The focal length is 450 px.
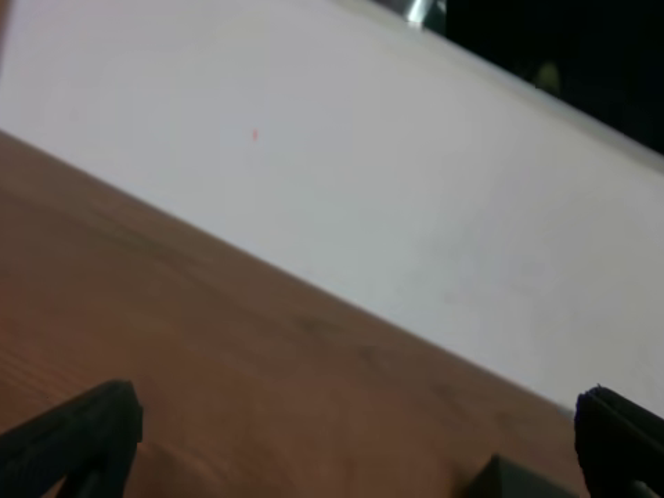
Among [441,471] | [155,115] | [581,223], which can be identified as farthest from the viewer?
[155,115]

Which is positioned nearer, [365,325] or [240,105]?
[240,105]

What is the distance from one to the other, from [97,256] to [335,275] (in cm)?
30.4

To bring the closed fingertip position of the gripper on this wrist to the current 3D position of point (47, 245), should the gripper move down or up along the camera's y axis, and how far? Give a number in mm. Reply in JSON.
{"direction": "up", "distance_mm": 38}

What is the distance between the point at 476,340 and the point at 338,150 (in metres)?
0.346

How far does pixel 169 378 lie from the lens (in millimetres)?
423

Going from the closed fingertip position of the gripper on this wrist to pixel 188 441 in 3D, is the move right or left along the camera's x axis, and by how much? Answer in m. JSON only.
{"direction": "left", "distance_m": 0.122}

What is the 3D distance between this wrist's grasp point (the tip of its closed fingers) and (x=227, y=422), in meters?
0.348

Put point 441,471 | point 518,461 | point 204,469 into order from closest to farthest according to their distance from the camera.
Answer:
1. point 204,469
2. point 441,471
3. point 518,461

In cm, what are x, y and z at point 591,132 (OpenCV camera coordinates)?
(32.1, -14.5, 53.3)

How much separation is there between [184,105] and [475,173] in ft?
1.292

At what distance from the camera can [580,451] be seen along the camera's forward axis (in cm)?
9.1

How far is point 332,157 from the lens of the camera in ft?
1.957

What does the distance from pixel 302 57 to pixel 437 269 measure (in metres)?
0.331

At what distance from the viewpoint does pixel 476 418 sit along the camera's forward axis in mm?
561

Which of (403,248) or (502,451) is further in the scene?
(403,248)

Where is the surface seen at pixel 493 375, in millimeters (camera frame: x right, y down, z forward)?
(247, 194, 672)

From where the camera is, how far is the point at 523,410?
62.4 centimetres

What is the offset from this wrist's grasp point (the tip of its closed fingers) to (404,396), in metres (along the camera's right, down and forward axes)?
(0.083, 0.145, 0.445)

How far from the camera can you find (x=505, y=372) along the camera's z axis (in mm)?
674

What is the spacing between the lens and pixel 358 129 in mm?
577

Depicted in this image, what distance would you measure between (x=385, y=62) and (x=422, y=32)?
0.188 ft

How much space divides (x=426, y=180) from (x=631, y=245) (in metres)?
0.289

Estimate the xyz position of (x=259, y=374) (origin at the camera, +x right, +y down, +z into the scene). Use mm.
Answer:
(-75, 131, 475)

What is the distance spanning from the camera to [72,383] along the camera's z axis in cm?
37.8

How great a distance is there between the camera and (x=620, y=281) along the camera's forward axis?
59.2 centimetres

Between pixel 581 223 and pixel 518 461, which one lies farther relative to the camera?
pixel 581 223
